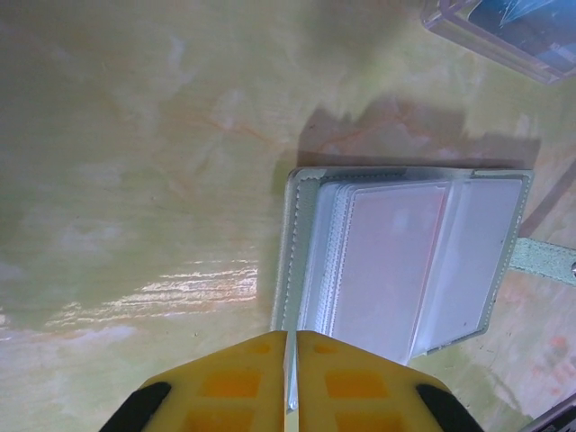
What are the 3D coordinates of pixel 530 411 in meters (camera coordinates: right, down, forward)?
(0.247, 0.199, 0.356)

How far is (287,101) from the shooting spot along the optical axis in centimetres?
11.1

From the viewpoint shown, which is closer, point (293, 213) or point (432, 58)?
point (293, 213)

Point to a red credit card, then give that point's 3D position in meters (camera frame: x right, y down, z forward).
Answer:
(386, 260), at (0.039, 0.018, 0.141)

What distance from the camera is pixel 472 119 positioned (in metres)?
0.162

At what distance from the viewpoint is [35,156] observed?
82 millimetres

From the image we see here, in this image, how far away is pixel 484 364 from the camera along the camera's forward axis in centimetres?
25.8

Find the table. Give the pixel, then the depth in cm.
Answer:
(136, 134), 9.2 cm

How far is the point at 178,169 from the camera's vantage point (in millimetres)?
101

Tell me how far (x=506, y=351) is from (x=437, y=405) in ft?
0.879

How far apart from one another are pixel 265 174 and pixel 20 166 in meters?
0.065

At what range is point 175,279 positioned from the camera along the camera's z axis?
11.1 centimetres

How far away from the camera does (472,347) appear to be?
237 millimetres

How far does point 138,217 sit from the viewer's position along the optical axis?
0.325 ft

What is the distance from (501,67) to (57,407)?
216 mm

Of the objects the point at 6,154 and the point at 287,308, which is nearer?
the point at 6,154

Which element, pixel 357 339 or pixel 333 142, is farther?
pixel 357 339

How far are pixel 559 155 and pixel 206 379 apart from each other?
24.6 centimetres

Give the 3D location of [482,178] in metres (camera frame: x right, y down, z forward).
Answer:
(0.093, -0.018, 0.168)
